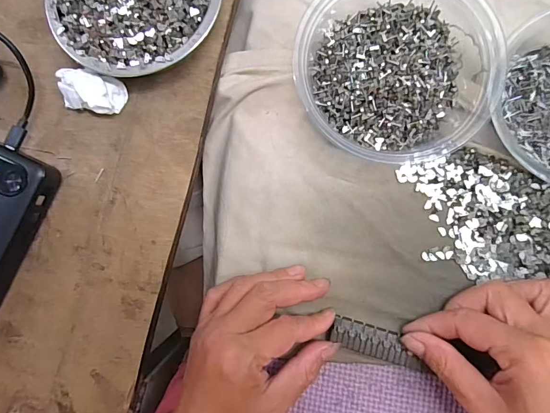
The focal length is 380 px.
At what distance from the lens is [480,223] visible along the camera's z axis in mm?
278

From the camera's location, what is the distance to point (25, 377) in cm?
26.0

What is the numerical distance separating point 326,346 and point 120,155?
0.636 feet

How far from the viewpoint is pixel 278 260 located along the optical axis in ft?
0.940

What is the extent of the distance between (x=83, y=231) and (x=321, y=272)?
6.72 inches

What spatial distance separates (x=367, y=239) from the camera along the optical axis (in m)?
0.283

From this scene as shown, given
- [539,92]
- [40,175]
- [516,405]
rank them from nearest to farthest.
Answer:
[516,405] < [40,175] < [539,92]

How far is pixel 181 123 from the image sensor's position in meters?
0.265

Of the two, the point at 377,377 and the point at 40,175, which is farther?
the point at 377,377

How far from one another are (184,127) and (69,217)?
0.335 ft

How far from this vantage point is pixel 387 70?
256 mm

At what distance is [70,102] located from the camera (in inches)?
10.14

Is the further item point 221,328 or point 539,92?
point 539,92

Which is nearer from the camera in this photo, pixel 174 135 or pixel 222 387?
pixel 222 387

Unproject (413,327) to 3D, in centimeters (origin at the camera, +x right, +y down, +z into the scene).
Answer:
(9.1, 7.8, 26.6)

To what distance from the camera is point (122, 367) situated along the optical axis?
0.850 ft

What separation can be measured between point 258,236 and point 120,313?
109mm

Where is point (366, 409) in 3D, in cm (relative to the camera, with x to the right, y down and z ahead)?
(6.2, 13.8, 28.0)

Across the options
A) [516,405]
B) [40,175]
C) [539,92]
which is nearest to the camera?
[516,405]

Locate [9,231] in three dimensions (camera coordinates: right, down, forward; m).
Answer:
(-0.171, 0.016, 0.240)

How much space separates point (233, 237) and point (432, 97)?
0.175m

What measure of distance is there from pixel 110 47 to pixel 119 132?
5.8 cm

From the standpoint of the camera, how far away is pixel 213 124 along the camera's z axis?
0.303m
